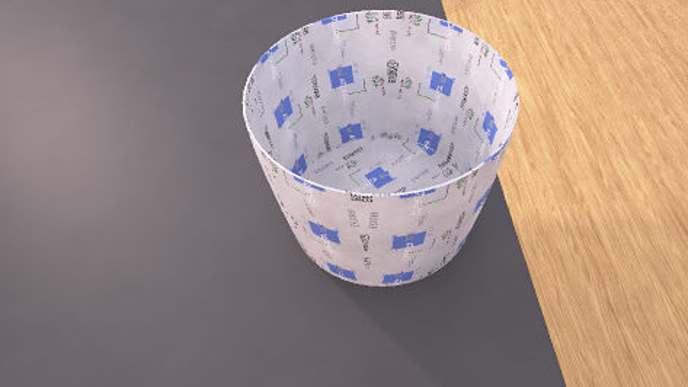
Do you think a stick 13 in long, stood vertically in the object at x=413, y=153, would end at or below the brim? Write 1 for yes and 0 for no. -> 0
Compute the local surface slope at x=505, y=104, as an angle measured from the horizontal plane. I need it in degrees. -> 86
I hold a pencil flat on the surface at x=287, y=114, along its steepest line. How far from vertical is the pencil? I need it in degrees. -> 7
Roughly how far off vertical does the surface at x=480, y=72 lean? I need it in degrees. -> 5
